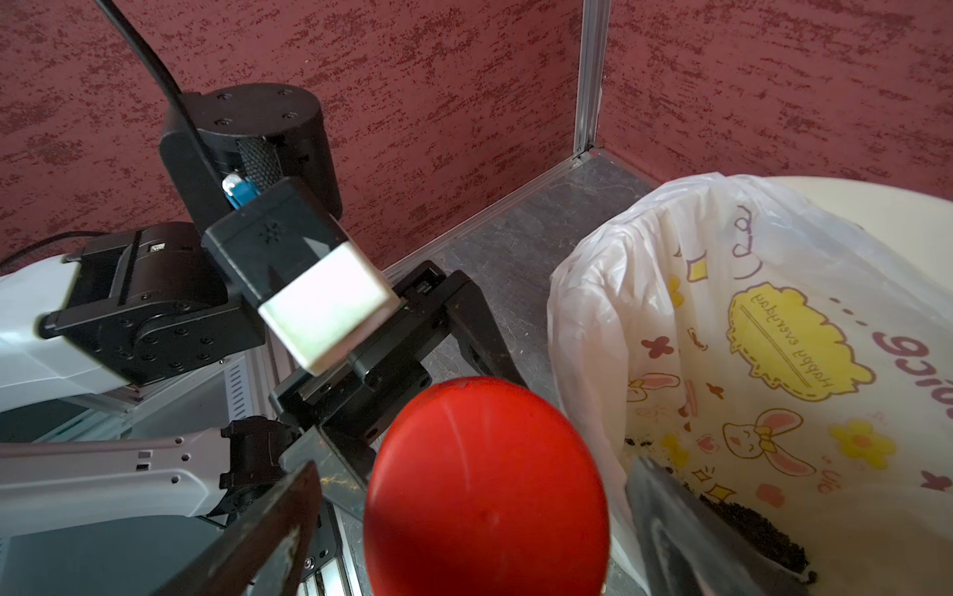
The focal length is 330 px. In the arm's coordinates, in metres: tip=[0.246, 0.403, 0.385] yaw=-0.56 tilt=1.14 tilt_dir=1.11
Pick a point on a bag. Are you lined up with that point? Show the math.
Bag: pixel (722, 248)
Where the gripper would land if it went straight down: (472, 482)
Gap right in the picture ~ 0.165 m
Gap up in the picture ~ 0.158 m
Picture right, in the arm's axes = (cos(yaw), sin(yaw)) = (cos(-0.56), sin(-0.56)) = (0.847, -0.531)
Picture up, in the arm's axes = (-sin(yaw), cos(yaw)) = (0.531, 0.847)
Move = gap right * picture right + gap up * picture up = 0.165 * (0.847, -0.531) + 0.158 * (0.531, 0.847) = (0.224, 0.046) m
Goal = tip + move = (0.246, 0.403) + (0.224, 0.046) = (0.470, 0.449) m
Length of the move = sqrt(0.224**2 + 0.046**2) = 0.229 m
Lined up (within 0.02 m)? 0.229 >= 0.02, so no
